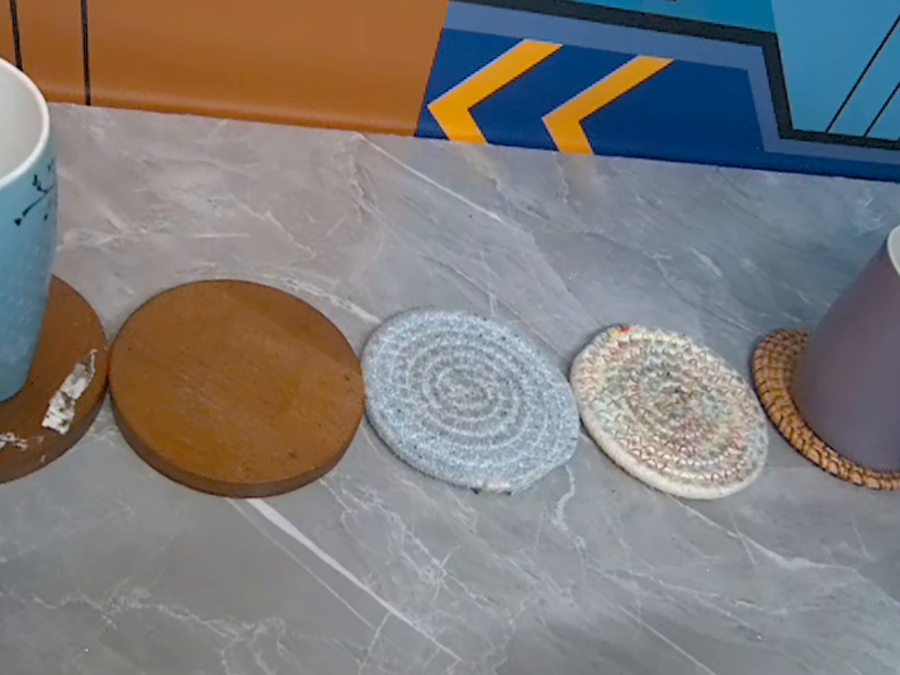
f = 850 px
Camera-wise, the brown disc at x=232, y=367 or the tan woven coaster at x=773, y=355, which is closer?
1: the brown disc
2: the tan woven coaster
1
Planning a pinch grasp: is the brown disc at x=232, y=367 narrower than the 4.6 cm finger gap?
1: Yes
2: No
2
